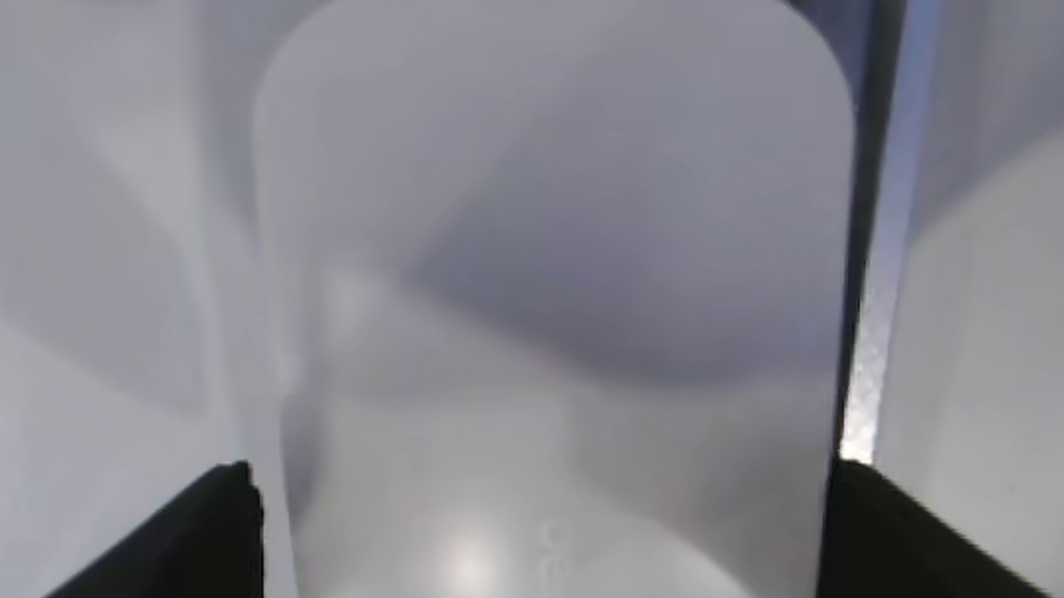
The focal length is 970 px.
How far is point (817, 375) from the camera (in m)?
0.106
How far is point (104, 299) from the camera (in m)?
0.145
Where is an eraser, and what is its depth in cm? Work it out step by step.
Pixel: (553, 375)
Edges: (288, 405), (833, 405)
Apparent size = 833 − 288 = 545 px
Actual size ≈ 6.0 cm
Depth = focal length × actual size ÷ apparent size = 970 × 6.0 ÷ 545 = 10.7 cm
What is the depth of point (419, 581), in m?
0.116
